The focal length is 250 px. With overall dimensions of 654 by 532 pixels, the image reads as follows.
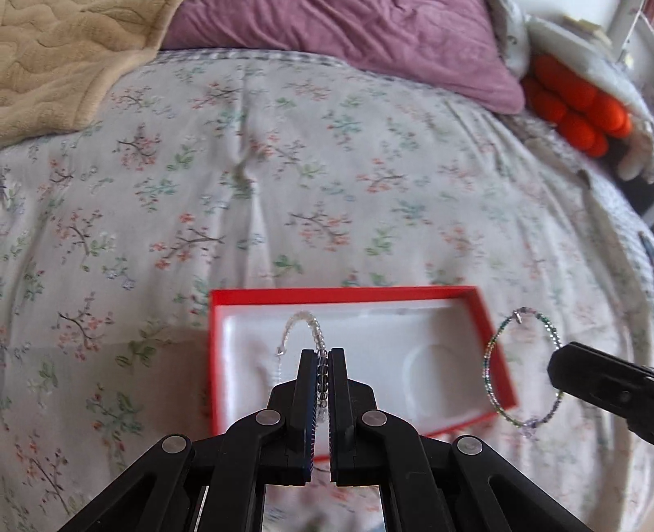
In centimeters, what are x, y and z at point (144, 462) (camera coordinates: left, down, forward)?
(4.7, 4.8, 5.5)

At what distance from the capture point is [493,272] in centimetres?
28.3

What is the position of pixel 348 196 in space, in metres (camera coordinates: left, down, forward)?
(-0.021, -0.077, 0.288)

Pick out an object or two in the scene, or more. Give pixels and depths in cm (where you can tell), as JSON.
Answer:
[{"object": "open red box", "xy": [487, 327], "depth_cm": 18.6}, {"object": "multicolour bead bracelet", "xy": [523, 360]}, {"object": "floral bedspread", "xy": [327, 184], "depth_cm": 29.1}, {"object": "clear bead bracelet", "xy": [305, 323]}]

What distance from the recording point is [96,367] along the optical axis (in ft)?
0.49

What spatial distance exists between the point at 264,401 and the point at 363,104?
350 millimetres

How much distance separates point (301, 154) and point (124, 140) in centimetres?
19.9

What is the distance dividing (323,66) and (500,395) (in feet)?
1.51

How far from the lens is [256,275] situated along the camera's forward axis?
0.22m

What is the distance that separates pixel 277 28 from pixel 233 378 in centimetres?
53.9

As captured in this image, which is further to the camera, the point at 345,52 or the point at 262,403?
the point at 345,52

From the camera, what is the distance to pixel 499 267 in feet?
0.95

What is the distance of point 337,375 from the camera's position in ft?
0.34

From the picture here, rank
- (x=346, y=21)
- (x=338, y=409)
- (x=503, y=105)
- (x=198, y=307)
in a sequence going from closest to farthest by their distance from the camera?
1. (x=338, y=409)
2. (x=198, y=307)
3. (x=346, y=21)
4. (x=503, y=105)

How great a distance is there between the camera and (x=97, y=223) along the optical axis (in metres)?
0.20

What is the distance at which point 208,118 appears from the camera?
0.27 meters

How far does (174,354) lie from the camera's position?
0.561 ft
